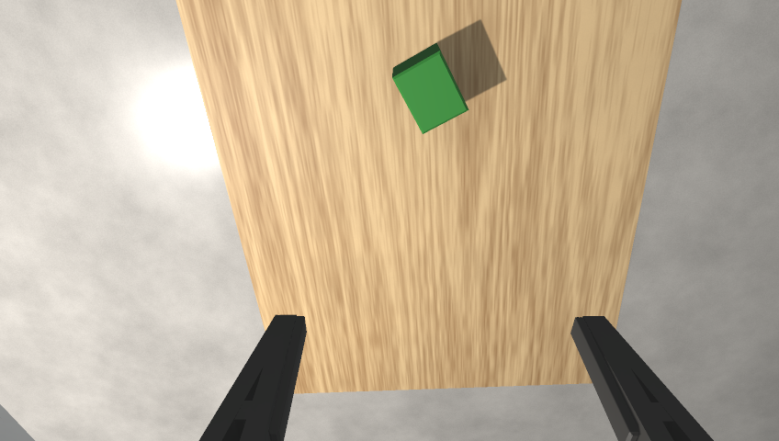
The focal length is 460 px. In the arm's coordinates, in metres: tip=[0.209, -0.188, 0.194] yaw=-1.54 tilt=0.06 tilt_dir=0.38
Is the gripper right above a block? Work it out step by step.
Block: at (429, 88)
Going straight down, the gripper lands at: (415, 94)
Error right in the image: about 0.008 m
Error up in the image: about 0.004 m
Image right, in the arm's axes = (cos(yaw), sin(yaw)) = (cos(-1.54), sin(-1.54)) = (0.031, -1.000)
Image up, in the arm's axes = (-sin(yaw), cos(yaw)) = (1.000, 0.031)
Move = error right * image right + error up * image up = 0.008 * (0.031, -1.000) + 0.004 * (1.000, 0.031) = (0.004, -0.008) m
New position = tip + move = (0.209, -0.188) + (0.004, -0.008) = (0.213, -0.196) m
Length of the move = sqrt(0.004^2 + (-0.008)^2) = 0.009 m
Lined up (within 0.02 m)? 0.009 < 0.02, so yes
